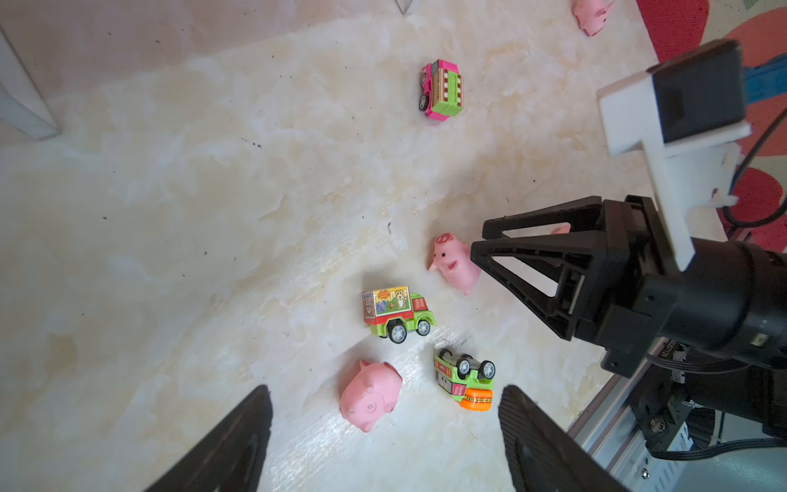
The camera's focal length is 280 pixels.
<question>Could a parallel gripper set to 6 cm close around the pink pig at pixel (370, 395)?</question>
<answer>Yes</answer>
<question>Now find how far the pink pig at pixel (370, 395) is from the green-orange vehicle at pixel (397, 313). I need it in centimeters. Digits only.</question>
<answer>5.4</answer>
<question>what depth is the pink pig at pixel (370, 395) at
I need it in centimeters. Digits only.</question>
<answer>18.5</answer>
